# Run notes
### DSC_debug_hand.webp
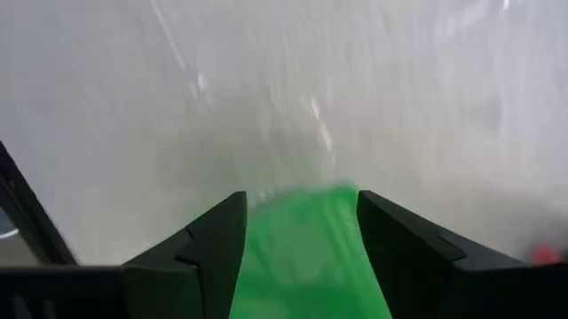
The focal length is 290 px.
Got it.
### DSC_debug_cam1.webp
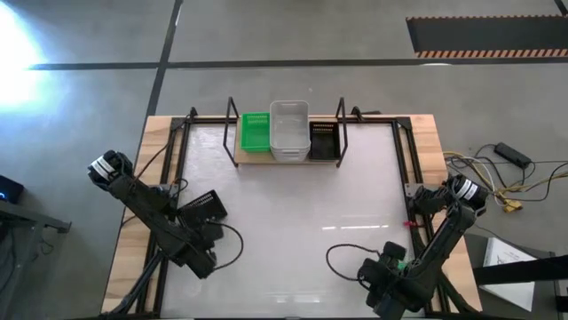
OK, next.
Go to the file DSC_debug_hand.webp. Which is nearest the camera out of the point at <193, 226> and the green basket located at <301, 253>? It looks like the point at <193, 226> is nearer.
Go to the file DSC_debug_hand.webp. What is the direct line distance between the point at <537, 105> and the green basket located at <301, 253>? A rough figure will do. 8 inches or so.
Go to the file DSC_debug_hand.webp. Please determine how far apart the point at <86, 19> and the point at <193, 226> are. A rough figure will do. Best guess: 6 inches.
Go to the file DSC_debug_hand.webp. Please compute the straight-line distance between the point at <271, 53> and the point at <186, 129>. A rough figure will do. I get 3 inches.
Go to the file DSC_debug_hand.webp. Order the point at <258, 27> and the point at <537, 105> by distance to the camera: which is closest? The point at <258, 27> sits closer.
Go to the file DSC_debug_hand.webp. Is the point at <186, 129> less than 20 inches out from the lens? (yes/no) Yes.
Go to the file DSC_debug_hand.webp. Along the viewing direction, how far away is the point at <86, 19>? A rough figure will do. Around 6 inches.
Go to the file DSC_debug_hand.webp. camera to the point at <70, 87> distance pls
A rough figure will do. About 6 inches from the camera.
